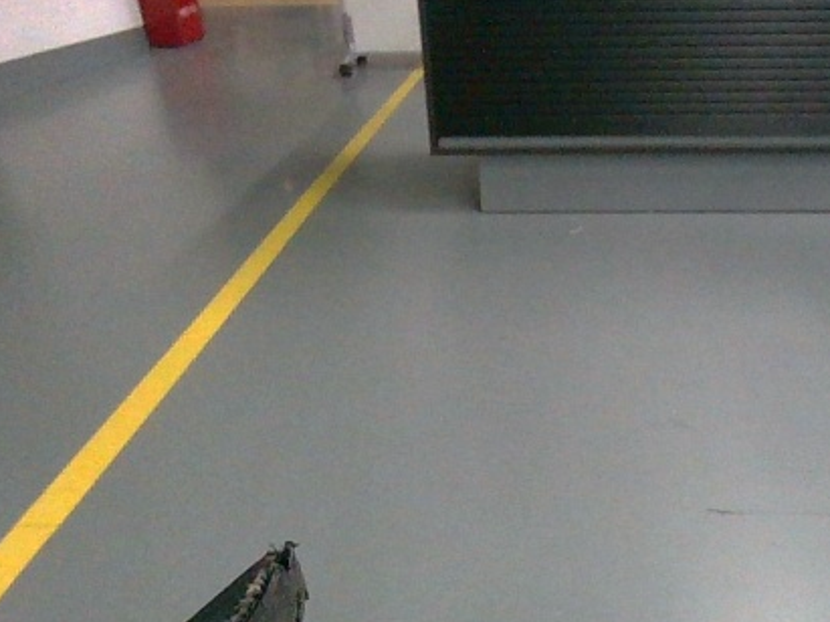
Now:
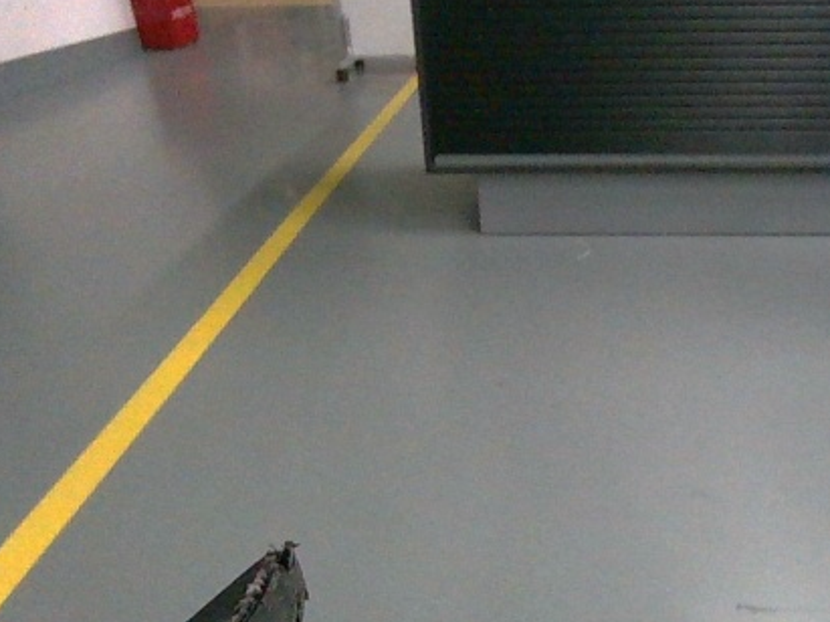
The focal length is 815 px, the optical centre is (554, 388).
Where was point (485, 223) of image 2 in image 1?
[486, 202]
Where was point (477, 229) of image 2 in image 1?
[478, 208]
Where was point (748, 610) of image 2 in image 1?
[722, 518]
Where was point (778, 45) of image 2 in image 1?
[758, 35]
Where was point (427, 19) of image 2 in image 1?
[433, 10]
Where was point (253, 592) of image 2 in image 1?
on the gripper
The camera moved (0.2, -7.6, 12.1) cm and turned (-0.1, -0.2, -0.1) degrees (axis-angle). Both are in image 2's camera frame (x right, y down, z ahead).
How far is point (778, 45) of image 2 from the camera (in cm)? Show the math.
Match in image 1: (758, 35)
Lens distortion: small
Corrected for the turn = (758, 35) rotated by (0.1, 0.2, 0.1) degrees = (762, 33)
Shift in x = 762 - 778 = -16 px
Pixels from centre = 762 - 554 = 208 px
Depth = (focal length * move right - pixels from centre * move ahead) / shift = (815 * 0.2 - 208 * 12.1) / (-16) = (163 - 2516.8) / (-16) = -2353.8 / (-16) = 147.1 cm
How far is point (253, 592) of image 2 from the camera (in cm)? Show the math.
Match in image 1: it moves with the camera, so can't triangulate
Depth by eye ≈ 8.8 cm
